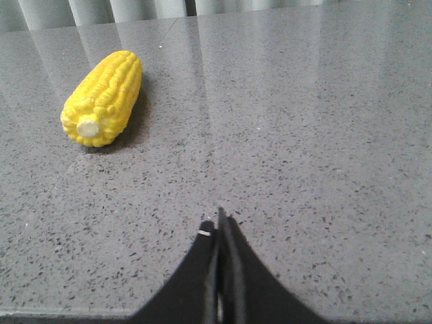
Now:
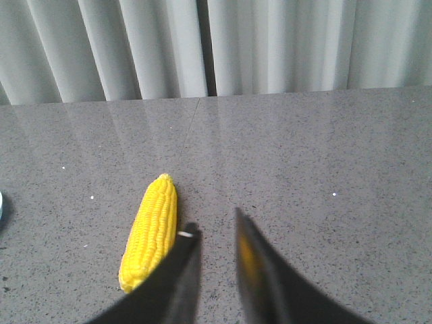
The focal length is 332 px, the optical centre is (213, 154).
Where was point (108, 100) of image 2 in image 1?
[78, 25]
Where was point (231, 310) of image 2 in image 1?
[200, 152]
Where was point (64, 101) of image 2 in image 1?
[30, 29]
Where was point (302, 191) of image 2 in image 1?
[288, 66]
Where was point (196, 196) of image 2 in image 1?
[166, 78]
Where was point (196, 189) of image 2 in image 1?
[168, 74]
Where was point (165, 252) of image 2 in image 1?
[119, 93]
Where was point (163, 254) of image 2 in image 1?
[116, 92]
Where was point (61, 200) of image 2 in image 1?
[12, 89]
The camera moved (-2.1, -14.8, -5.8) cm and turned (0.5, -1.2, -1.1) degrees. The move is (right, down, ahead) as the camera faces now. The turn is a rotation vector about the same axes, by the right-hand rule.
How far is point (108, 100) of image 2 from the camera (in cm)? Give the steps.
In image 1: (78, 25)
Lens distortion: small
With the camera's turn undone = (78, 25) rotated by (-0.5, 1.2, 1.1) degrees = (89, 27)
Shift in y = 27 - 100 = -73 px
Pixels from centre = 27 - 154 = -127 px
Depth = (focal length · move down - pixels from centre · move ahead) / shift = (332 · (-14.8) - (-127) · (-5.8)) / (-73) = (-4913.6 - 736.6) / (-73) = -5650.2 / (-73) = 77.4 cm
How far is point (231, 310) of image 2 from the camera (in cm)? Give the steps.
In image 1: (200, 152)
Lens distortion: small
With the camera's turn undone = (200, 152) rotated by (-0.5, 1.2, 1.1) degrees = (207, 155)
Shift in y = 155 - 310 = -155 px
Pixels from centre = 155 - 154 = 1 px
Depth = (focal length · move down - pixels from centre · move ahead) / shift = (332 · (-14.8) - 1 · (-5.8)) / (-155) = (-4913.6 - (-5.8)) / (-155) = -4907.8 / (-155) = 31.7 cm
